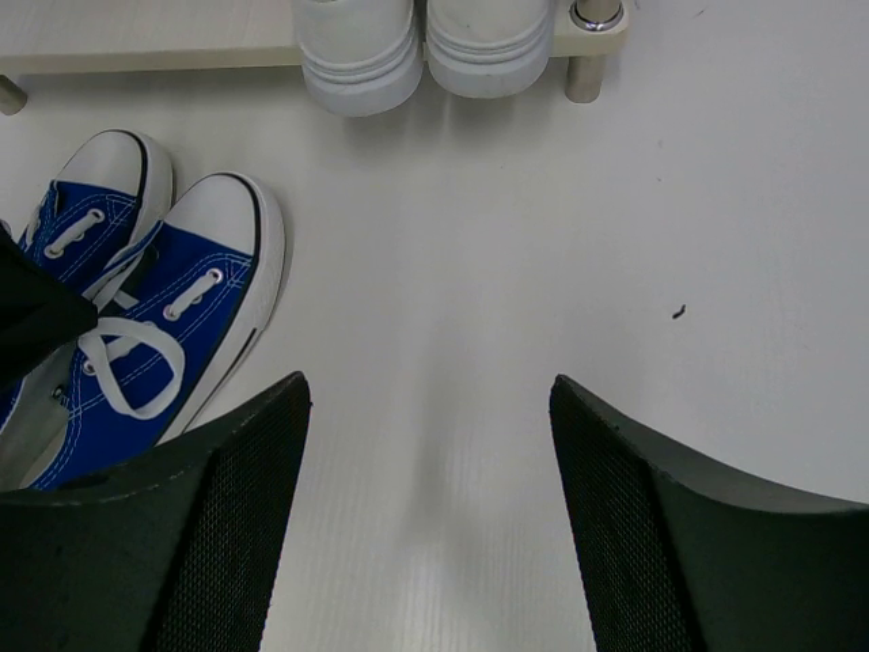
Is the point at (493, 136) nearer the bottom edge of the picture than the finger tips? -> No.
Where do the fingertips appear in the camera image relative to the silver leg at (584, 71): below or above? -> In the camera image, the fingertips are below the silver leg at (584, 71).
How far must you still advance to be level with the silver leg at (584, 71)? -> About 263 mm.
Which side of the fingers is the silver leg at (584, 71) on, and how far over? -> From here, 97 mm to the right.
